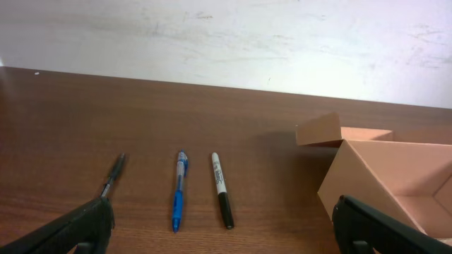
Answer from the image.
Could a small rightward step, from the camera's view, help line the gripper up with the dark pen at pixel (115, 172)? No
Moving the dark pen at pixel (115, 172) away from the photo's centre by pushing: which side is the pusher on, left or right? Right
